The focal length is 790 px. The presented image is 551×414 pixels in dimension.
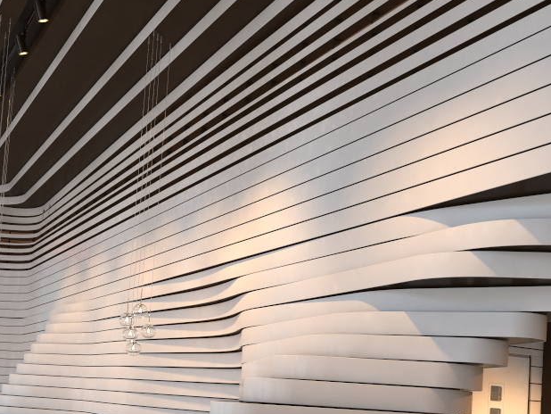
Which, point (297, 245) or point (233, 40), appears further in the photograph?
point (233, 40)

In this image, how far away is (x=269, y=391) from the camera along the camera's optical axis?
530 cm

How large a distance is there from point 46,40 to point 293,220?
5.38 meters

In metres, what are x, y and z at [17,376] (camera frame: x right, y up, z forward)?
(-4.30, -2.80, 13.03)

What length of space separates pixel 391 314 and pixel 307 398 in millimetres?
890

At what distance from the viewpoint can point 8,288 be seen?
57.6 feet

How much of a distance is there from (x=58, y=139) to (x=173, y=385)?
555cm

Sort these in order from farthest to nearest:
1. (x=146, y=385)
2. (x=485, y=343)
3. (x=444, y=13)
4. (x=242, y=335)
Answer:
(x=146, y=385), (x=242, y=335), (x=444, y=13), (x=485, y=343)

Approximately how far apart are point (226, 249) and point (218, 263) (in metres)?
0.22

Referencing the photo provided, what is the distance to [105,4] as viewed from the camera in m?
9.49

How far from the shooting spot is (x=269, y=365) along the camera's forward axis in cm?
588

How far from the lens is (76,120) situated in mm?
12843

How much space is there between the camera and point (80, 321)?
42.3ft

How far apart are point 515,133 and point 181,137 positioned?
6.11 meters

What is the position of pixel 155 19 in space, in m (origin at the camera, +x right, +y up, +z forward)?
(-1.35, 2.09, 9.53)

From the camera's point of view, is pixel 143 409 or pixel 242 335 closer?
pixel 242 335

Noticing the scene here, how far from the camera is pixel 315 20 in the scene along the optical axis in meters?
7.82

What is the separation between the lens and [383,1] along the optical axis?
6.65m

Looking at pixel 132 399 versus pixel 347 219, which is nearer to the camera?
pixel 347 219

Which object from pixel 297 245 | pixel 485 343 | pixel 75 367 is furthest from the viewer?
pixel 75 367

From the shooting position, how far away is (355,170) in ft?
21.2

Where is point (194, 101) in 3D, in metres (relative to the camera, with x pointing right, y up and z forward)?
(-0.99, 1.28, 10.22)

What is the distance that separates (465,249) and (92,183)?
1023cm
